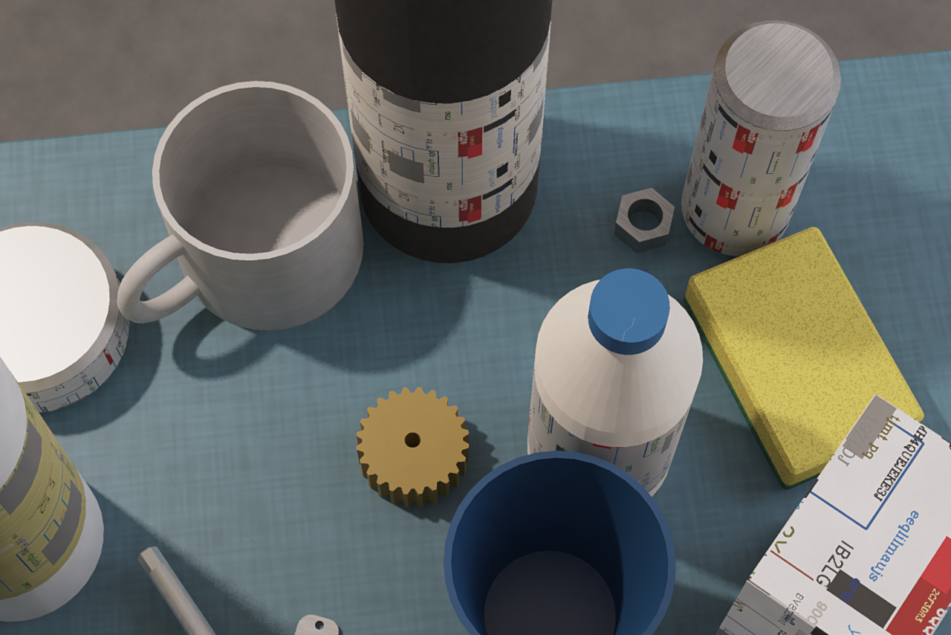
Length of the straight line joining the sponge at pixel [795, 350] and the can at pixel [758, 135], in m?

0.116 meters

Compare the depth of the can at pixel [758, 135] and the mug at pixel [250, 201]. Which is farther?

The mug

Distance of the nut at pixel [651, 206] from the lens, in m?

0.853 meters

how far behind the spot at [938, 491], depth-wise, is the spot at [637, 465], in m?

0.100 meters

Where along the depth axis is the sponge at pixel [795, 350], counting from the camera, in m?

0.804 meters

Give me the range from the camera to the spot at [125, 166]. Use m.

0.868 meters

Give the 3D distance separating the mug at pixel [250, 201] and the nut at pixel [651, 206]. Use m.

0.194 meters

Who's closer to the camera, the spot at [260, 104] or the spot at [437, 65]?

The spot at [437, 65]

